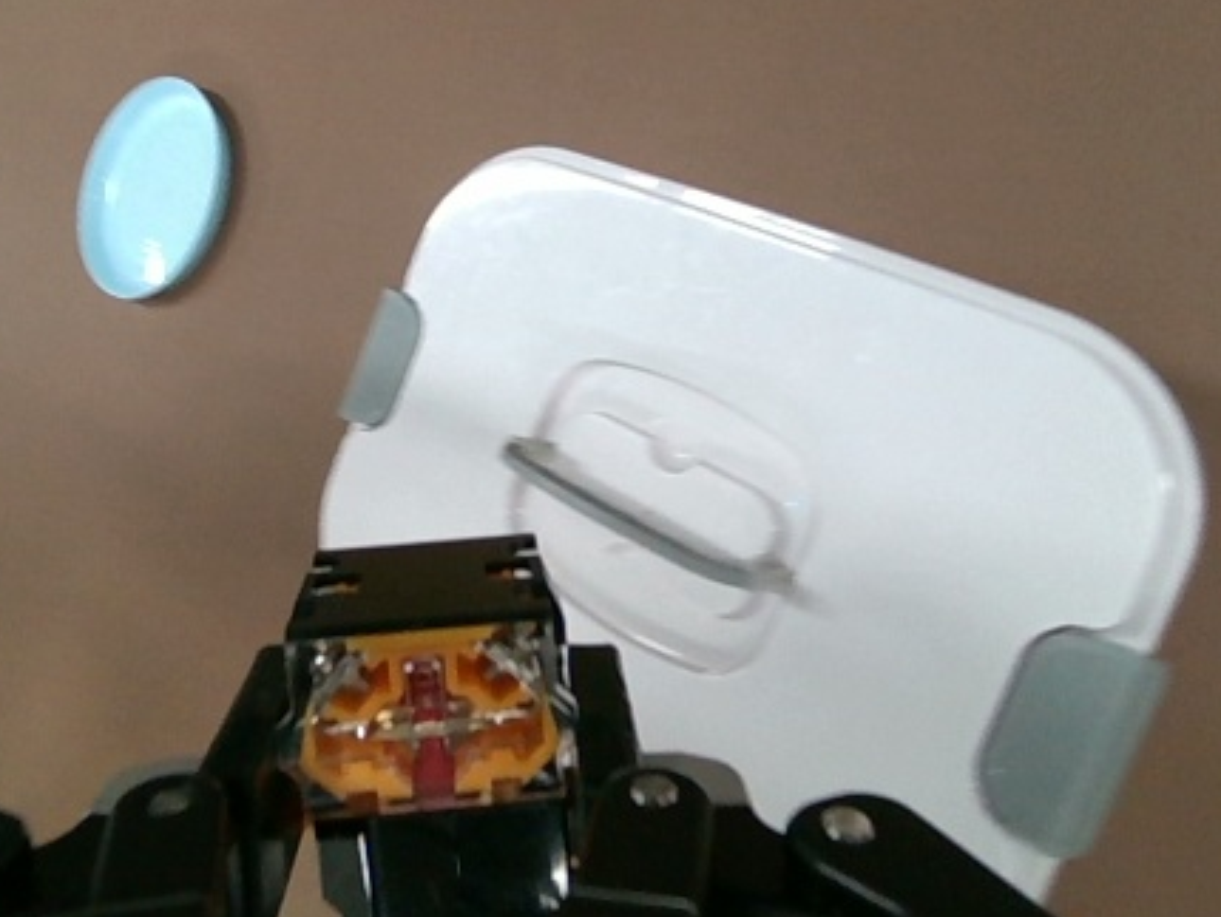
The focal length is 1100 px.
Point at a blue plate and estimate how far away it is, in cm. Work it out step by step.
Location: (157, 168)
Endpoints: (128, 299), (182, 81)
Apparent size = √((182 - 128)² + (299 - 81)²) = 225 px
True size ≈ 18.2 cm
Depth = focal length · true size / apparent size = 1100 · 18.2 / 225 = 89.0 cm
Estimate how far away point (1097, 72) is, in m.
0.491
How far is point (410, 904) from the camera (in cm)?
14.1
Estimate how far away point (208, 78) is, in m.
0.899
